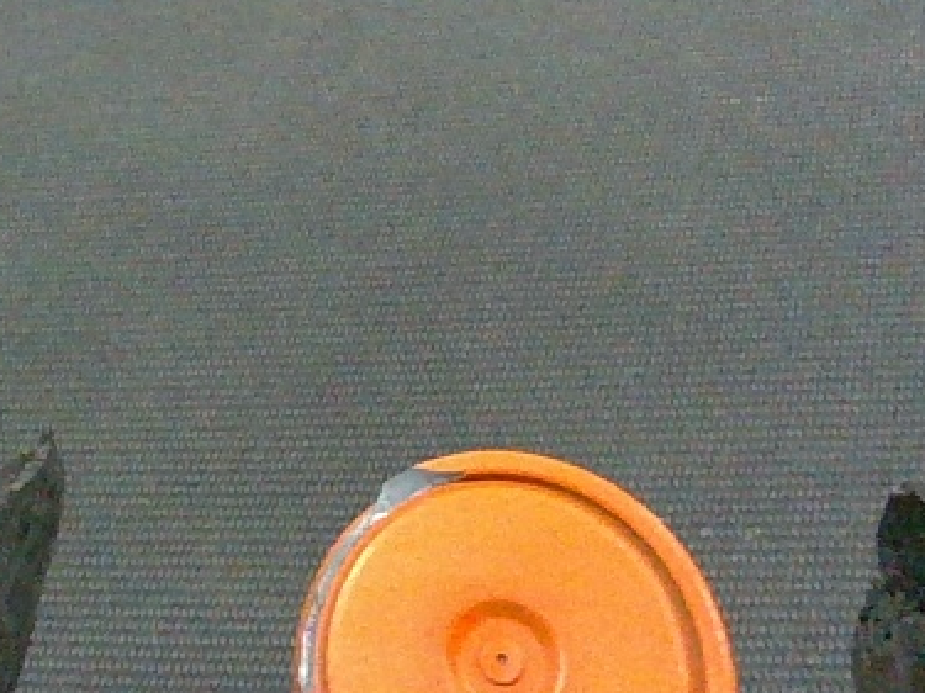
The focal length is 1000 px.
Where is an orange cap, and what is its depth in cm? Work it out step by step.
Pixel: (519, 662)
Endpoints: (299, 642), (728, 642)
Apparent size = 728 − 299 = 429 px
Real size ≈ 4.3 cm
Depth = focal length × real size / apparent size = 1000 × 4.3 / 429 = 10.0 cm
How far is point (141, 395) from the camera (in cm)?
21.7
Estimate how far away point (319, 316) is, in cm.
22.3
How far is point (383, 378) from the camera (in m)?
0.21
